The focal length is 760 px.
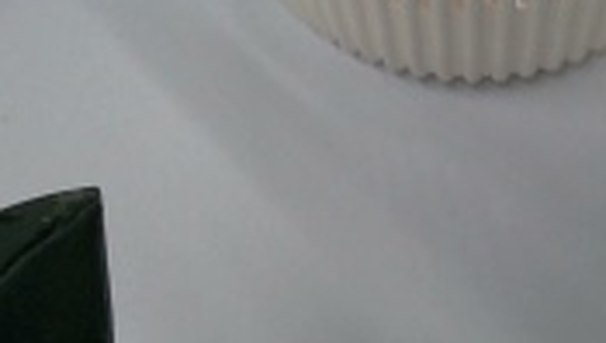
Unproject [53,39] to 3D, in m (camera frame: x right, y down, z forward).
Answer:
(-0.076, -0.041, 0.243)

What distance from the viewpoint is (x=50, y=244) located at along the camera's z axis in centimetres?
8.1

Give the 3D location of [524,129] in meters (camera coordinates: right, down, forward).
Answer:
(0.058, -0.011, 0.192)

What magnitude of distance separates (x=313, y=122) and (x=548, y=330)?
8.3cm

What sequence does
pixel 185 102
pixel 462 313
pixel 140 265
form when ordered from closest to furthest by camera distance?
pixel 462 313, pixel 140 265, pixel 185 102

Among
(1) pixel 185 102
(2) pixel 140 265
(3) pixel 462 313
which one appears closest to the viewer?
(3) pixel 462 313

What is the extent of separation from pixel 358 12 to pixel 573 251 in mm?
81

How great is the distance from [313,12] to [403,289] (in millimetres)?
83

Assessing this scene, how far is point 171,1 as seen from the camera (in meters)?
0.243

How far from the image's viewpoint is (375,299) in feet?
0.575

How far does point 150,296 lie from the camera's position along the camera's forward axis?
187 mm

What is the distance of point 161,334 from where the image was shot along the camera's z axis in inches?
7.13

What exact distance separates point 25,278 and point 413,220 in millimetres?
121

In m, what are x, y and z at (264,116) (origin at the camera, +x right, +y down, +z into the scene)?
(-0.010, -0.015, 0.210)

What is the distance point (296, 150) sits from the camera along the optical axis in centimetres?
20.2

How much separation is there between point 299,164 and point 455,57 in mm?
50

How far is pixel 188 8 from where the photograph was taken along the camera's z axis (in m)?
0.240

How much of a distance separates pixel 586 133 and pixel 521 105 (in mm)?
19

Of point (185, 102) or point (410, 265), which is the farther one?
point (185, 102)

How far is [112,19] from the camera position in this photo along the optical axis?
243 millimetres

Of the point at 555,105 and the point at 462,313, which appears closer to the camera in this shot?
the point at 462,313

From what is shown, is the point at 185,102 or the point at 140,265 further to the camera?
the point at 185,102

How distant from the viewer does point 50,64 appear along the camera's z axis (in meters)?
0.237
